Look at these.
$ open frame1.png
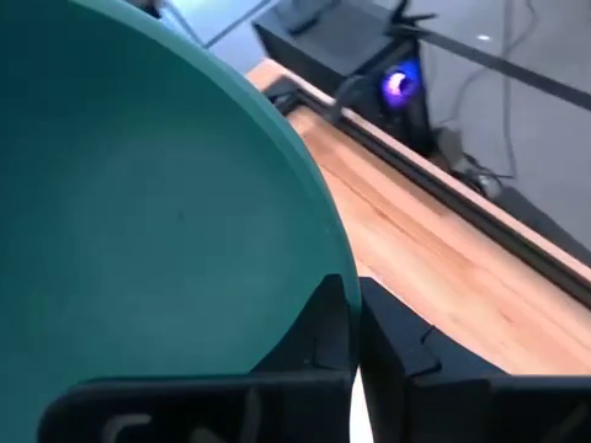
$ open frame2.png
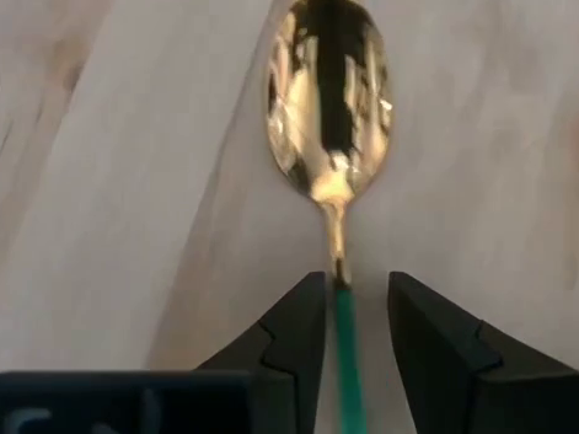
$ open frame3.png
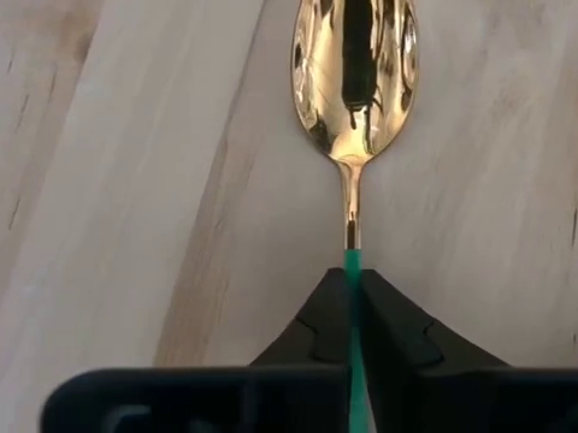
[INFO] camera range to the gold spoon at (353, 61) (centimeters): 11
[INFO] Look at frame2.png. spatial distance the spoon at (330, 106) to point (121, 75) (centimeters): 6
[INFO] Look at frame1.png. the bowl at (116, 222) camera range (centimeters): 14
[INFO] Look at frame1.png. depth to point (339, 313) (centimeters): 8
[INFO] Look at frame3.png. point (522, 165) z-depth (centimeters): 11
